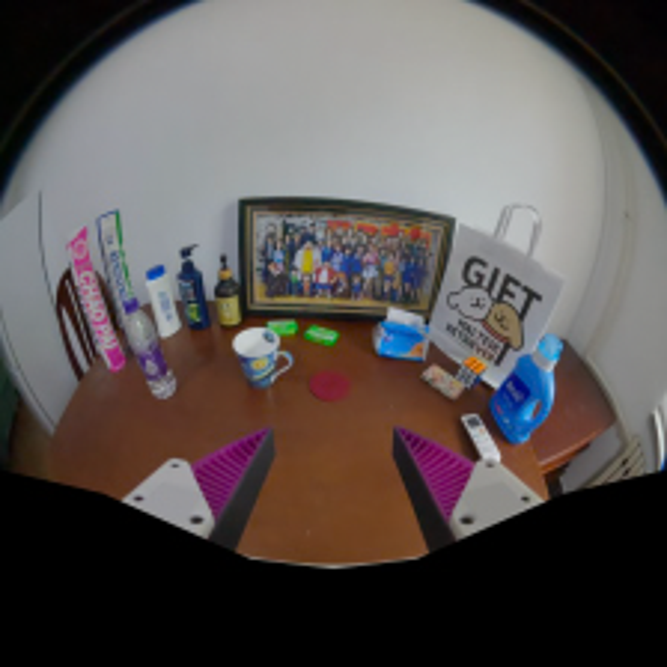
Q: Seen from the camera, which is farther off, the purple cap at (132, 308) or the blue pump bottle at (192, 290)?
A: blue pump bottle
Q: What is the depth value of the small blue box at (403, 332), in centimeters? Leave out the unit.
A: 62.8
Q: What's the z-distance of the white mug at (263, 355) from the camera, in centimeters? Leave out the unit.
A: 46.4
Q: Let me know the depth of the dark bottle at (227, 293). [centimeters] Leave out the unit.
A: 63.2
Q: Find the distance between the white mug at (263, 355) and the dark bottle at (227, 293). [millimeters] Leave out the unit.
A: 265
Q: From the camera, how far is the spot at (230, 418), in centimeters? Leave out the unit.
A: 46.2
